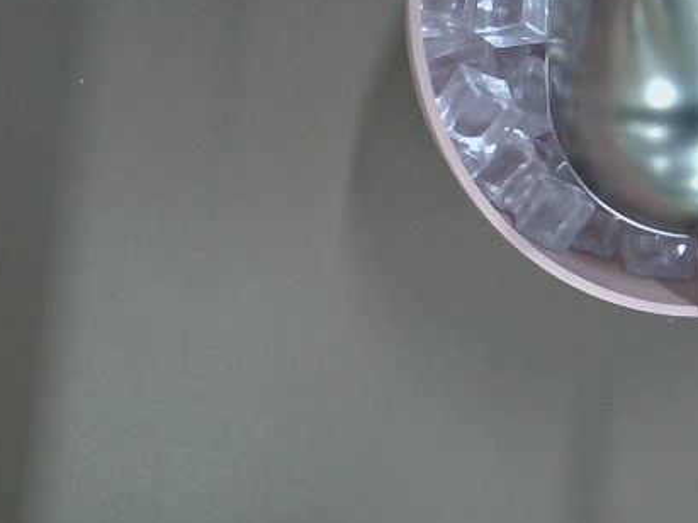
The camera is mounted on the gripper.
Query: What distance is the spot at column 233, row 318 from the camera at? Tell me briefly.
Result: The spot at column 233, row 318 sits about 33.7 cm away.
Query: Point to a pink bowl.
Result: column 481, row 194
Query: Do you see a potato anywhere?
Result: No
